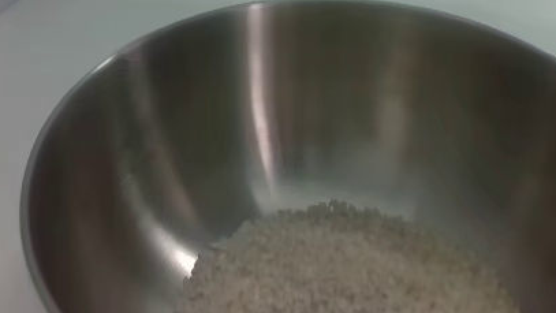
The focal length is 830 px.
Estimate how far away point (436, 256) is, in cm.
35.8
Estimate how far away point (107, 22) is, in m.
0.525
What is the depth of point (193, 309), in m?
0.341
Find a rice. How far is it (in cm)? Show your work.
Location: (358, 284)
Opposite edges: (190, 280), (497, 280)
Span in pixels = 497 - 190 = 307 px
Real span ~ 12.6 cm
Depth = focal length * real span / span in pixels = 830 * 12.6 / 307 = 34.1 cm
